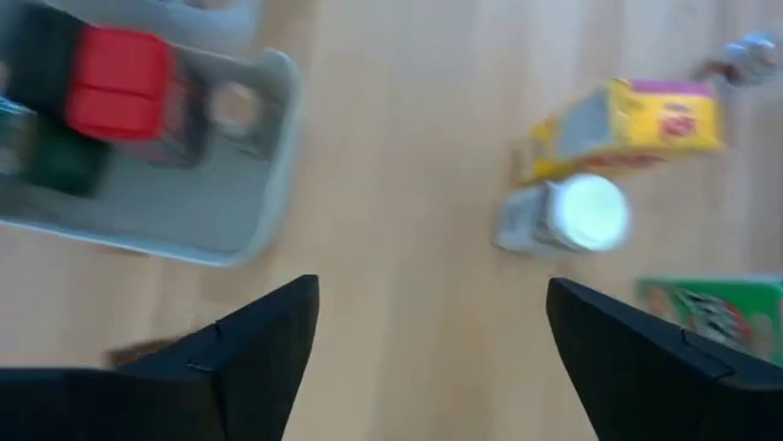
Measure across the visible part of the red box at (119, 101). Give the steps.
Real span ≈ 6.7 cm
Opposite edges: (111, 140), (135, 31)
Span in the image = √((135 - 111)² + (140 - 31)²) = 112 px
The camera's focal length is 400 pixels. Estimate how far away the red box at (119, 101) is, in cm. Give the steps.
Distance from the camera = focal length × real span / span in the image = 400 × 6.7 / 112 = 23.9 cm
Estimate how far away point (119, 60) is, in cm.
23.1
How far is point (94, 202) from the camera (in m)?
0.296
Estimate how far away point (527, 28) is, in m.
0.362
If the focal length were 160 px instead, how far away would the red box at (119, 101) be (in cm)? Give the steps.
Distance from the camera = focal length × real span / span in the image = 160 × 6.7 / 112 = 9.6 cm
